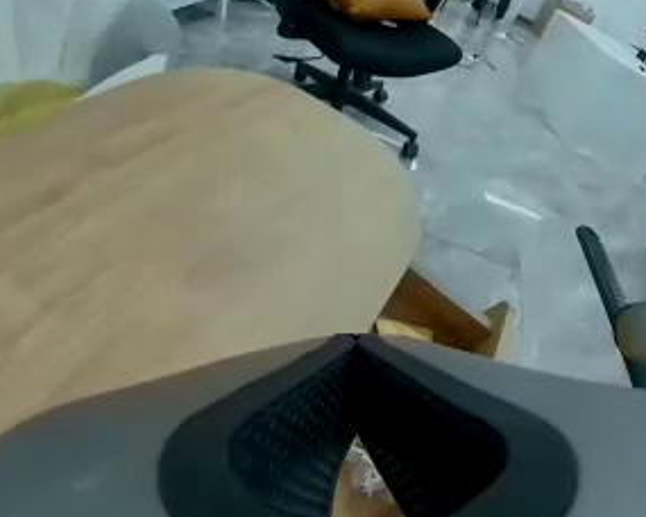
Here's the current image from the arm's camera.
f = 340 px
Please give distance of point (425, 41) from point (486, 241). I need it in meters. Number only. -> 0.67
Determine the distance from point (481, 132) to point (619, 28). I need it in meters. Number only. -> 4.30
am i right that point (481, 132) is further from camera than point (361, 171) -> yes
Looking at this photo, is point (425, 41) or point (447, 14) farther from where the picture was taken? -> point (447, 14)
Distance of point (486, 241) from the lens, in meters? Number only. -> 1.06
